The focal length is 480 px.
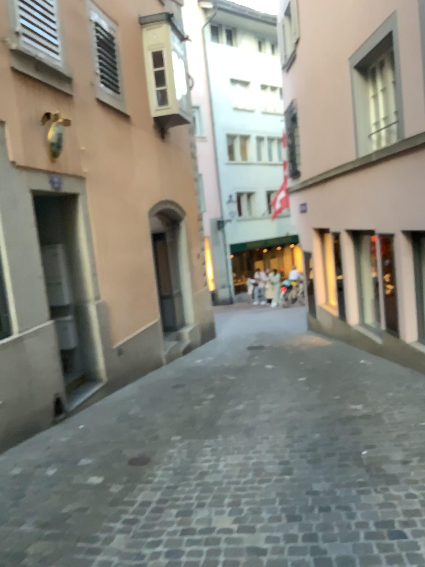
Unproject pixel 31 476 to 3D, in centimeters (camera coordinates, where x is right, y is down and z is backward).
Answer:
(-134, 148, -355)

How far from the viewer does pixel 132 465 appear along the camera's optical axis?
3.64 m

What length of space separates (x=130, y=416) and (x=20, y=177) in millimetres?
2637

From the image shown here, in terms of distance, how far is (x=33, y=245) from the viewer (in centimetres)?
482

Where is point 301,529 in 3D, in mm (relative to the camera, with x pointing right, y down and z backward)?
(469, 1321, -2504)

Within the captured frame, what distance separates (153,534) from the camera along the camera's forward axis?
263cm

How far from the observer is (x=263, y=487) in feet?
9.97

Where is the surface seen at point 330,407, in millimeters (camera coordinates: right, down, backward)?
(1150, 1265, -4641)

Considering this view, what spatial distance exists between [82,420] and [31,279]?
152 centimetres

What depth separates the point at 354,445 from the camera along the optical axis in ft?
11.9

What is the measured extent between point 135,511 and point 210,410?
213cm

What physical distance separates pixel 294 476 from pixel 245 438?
884mm

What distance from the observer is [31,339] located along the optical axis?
4.65 metres

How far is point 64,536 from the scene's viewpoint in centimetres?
269

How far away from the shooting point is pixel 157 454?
383 cm

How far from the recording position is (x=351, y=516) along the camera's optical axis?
8.48 ft
